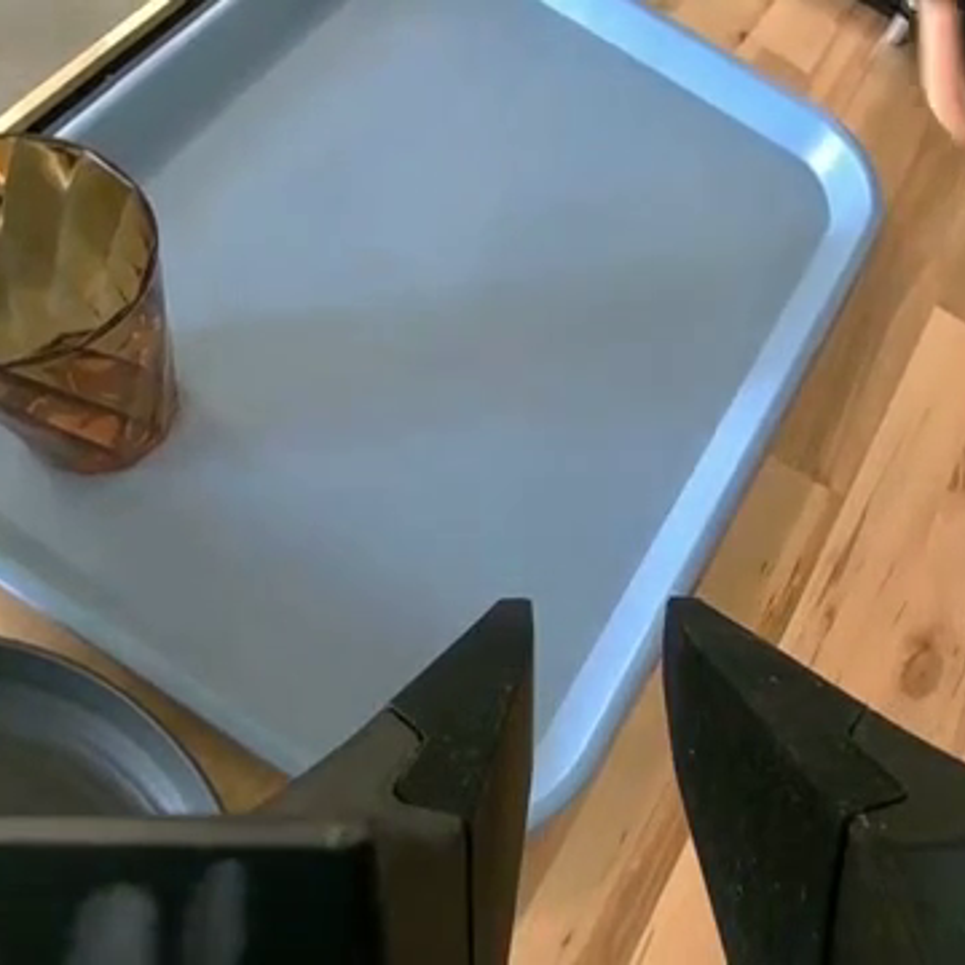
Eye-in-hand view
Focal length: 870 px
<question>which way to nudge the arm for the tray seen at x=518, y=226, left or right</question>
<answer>left</answer>
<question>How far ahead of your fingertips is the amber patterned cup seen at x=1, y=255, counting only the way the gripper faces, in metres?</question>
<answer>0.22 m</answer>
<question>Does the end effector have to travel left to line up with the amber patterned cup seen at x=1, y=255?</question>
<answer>yes</answer>
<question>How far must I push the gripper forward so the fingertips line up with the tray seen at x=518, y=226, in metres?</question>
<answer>0.38 m</answer>
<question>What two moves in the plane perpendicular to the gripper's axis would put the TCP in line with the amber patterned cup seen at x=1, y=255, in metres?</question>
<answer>left 0.20 m, up 0.03 m</answer>
